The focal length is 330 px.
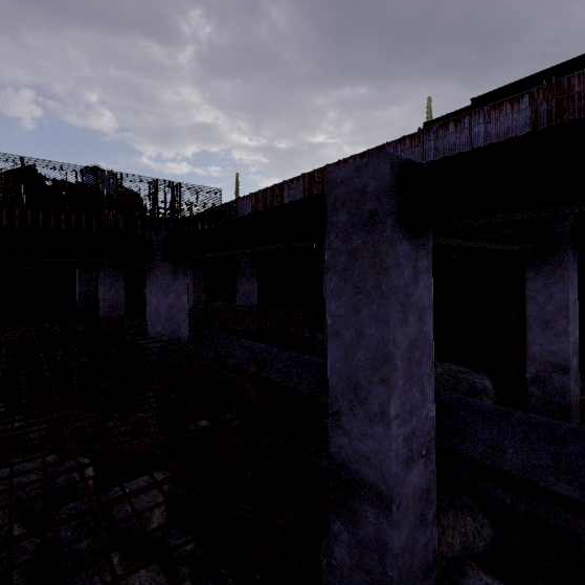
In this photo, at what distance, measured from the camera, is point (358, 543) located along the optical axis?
269 centimetres

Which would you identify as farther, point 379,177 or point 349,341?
point 349,341

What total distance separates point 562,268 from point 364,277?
16.4ft

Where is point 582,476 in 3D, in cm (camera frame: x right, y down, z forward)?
(266, 168, 321)

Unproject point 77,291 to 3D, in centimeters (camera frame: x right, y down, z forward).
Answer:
(-911, -8, 1404)

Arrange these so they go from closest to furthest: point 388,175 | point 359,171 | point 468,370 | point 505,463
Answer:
point 388,175, point 359,171, point 505,463, point 468,370

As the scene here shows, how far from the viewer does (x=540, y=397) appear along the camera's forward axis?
598cm

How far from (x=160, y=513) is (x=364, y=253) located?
4.71m

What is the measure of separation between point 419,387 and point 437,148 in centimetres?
1447

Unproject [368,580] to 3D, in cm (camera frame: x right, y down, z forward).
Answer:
(57, 215, 263)

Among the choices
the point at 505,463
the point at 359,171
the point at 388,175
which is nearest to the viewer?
the point at 388,175

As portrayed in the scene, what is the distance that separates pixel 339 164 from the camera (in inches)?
725

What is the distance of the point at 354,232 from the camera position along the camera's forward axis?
2.56 meters

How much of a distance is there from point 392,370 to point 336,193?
4.67 ft

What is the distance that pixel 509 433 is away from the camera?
370 cm

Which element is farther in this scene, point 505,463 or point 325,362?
point 325,362

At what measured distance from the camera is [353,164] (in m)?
2.53

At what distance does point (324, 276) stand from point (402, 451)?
24.6 ft

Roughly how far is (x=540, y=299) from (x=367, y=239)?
5066mm

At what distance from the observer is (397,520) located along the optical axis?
247cm

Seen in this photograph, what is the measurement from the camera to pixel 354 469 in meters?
2.69

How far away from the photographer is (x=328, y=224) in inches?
109

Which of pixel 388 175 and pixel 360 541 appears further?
pixel 360 541
